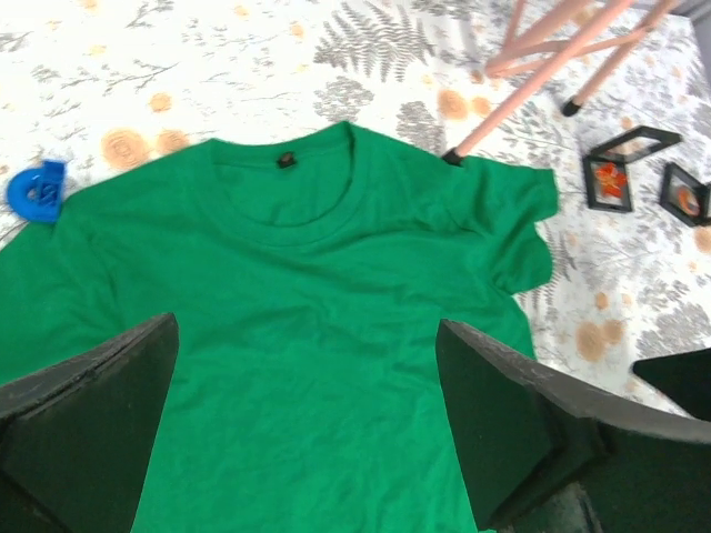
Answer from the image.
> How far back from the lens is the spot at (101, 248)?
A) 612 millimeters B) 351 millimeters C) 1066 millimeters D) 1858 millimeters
B)
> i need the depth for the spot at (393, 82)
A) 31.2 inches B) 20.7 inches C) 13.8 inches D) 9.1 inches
B)
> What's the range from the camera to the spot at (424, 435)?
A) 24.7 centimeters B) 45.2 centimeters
B)
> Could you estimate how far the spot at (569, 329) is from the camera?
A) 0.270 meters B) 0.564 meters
B)
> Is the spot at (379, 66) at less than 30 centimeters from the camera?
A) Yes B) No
B)
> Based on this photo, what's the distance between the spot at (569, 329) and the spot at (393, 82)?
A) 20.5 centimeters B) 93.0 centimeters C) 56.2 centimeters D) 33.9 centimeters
D)
